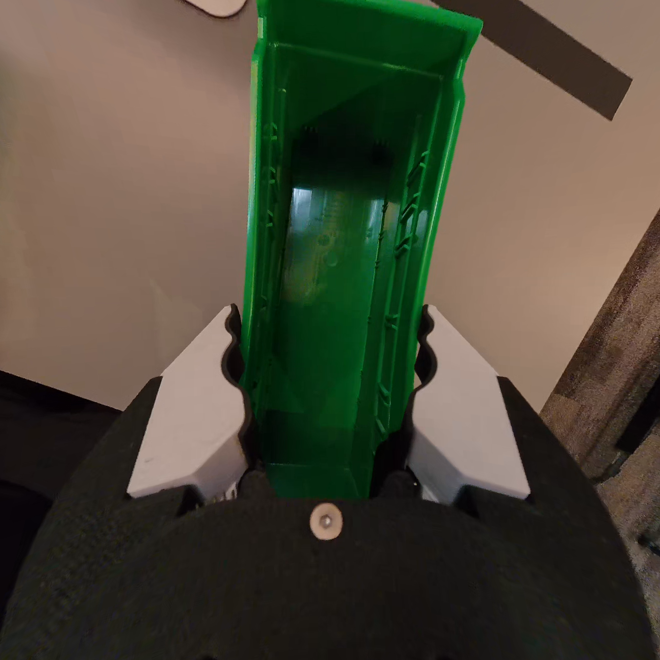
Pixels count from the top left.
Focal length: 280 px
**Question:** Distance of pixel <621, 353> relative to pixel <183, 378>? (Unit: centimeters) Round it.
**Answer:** around 164 cm

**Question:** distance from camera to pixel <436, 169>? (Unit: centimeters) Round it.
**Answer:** around 14 cm

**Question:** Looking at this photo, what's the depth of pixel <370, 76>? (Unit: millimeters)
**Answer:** around 157 mm

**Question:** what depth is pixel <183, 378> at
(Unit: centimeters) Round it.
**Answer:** around 8 cm

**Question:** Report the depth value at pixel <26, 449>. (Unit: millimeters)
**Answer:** around 359 mm

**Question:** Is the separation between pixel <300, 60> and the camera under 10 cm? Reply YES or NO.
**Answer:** NO

